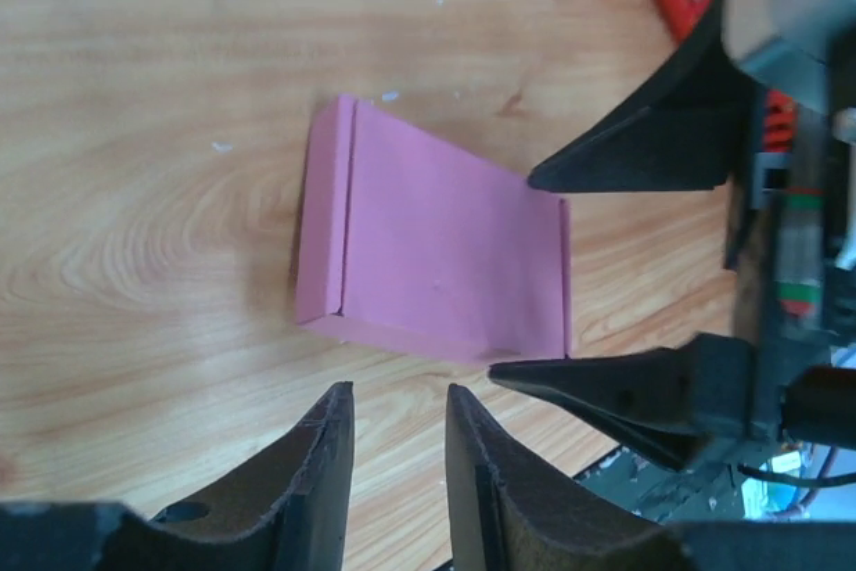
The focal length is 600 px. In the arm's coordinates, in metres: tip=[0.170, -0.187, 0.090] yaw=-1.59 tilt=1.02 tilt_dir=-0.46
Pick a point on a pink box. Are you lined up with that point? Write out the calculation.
Pink box: at (431, 277)
Where the gripper would land if lowered straight down: (257, 367)
Error right in the image ≈ 0.053 m
Error up in the image ≈ 0.034 m
Image right, in the arm's axes = (cos(yaw), sin(yaw)) = (cos(-1.59), sin(-1.59)) = (-0.019, -1.000)
Image up, in the arm's axes = (-sin(yaw), cos(yaw)) = (1.000, -0.019)
Move = error right × image right + error up × image up = 0.053 × (-0.019, -1.000) + 0.034 × (1.000, -0.019) = (0.033, -0.054) m
Target = tip + move = (0.170, -0.187) + (0.033, -0.054) = (0.203, -0.241) m
Distance to move = √(0.033² + (-0.054)²) = 0.063 m
Lined up (within 0.02 m)? 0.063 ≥ 0.02, so no
